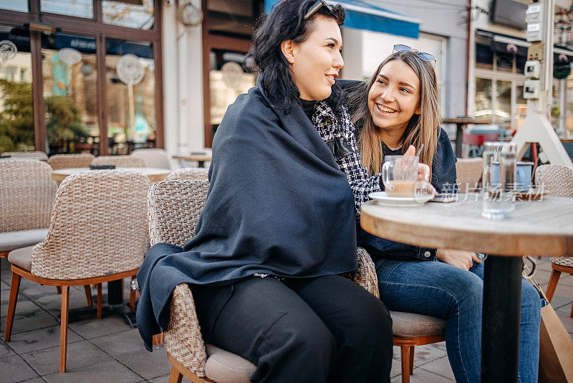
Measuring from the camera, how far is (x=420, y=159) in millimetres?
2117

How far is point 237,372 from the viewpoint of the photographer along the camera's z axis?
1.34 m

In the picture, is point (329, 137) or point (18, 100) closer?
point (329, 137)

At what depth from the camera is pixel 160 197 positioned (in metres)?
1.94

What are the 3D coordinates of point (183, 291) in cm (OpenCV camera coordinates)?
(-28, 27, 142)

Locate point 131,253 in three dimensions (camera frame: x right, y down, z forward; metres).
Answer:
(-0.83, 0.33, 2.78)

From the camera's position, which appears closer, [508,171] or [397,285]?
[508,171]

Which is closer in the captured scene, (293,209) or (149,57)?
(293,209)

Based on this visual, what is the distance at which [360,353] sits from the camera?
1.39 m

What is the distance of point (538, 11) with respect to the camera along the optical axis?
498 cm

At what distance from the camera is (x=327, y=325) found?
57.4 inches

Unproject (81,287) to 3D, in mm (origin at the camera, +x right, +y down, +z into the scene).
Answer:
(-1580, 736, 4000)

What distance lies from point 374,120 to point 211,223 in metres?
0.91

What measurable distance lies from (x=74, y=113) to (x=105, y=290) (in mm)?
3752

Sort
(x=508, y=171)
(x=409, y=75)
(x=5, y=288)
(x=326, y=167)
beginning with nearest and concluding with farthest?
(x=508, y=171)
(x=326, y=167)
(x=409, y=75)
(x=5, y=288)

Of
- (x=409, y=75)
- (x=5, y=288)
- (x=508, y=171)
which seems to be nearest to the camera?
(x=508, y=171)

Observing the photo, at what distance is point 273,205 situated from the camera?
153 cm

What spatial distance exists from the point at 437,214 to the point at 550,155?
4166 mm

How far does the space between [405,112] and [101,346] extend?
2016mm

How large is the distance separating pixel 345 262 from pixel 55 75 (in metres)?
6.17

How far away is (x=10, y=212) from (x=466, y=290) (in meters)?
3.04

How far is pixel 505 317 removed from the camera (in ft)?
4.62

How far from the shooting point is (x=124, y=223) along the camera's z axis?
2.72 meters
